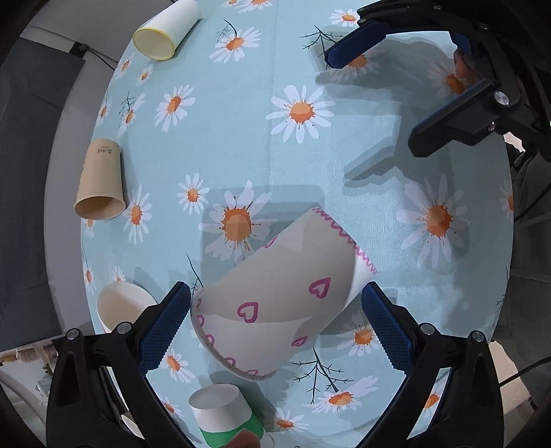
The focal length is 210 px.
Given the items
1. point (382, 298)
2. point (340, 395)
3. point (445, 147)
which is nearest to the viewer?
point (382, 298)

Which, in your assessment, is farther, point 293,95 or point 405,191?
point 293,95

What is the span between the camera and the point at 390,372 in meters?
0.126

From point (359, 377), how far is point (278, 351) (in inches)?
4.14

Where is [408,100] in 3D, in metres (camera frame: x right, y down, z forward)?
(0.107, -0.100, 0.123)

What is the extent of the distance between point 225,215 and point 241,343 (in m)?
0.105

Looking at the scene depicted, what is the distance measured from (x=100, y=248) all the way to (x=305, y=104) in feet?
1.079

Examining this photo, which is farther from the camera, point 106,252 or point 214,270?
point 106,252

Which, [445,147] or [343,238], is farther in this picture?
[445,147]

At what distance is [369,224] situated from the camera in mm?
136

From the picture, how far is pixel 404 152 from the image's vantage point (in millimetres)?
127

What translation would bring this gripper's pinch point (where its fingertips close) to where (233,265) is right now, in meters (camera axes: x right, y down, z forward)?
(-0.033, -0.002, 0.036)

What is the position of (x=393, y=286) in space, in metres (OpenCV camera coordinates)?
(0.085, 0.044, 0.130)

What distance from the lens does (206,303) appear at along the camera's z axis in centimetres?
9.8

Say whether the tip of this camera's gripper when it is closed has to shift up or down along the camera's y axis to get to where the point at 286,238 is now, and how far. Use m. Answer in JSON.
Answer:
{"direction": "up", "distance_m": 0.028}

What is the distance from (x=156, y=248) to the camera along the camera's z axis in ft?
0.638

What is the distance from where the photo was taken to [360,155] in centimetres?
13.7

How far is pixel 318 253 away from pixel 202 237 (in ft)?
0.383

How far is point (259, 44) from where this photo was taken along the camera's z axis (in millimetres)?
161

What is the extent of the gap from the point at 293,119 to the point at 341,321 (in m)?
0.159

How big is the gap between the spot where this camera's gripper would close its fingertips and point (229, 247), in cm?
5.5

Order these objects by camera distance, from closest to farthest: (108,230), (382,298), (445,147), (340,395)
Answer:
(382,298) → (445,147) → (340,395) → (108,230)

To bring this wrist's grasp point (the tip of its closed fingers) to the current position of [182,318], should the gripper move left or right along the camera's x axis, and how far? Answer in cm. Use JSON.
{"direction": "left", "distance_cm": 4.7}

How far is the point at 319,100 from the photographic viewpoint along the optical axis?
0.145m

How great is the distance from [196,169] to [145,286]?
0.146 metres

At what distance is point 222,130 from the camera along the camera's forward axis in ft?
0.559

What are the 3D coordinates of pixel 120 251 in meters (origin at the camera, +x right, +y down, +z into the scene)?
(-0.197, 0.034, 0.218)
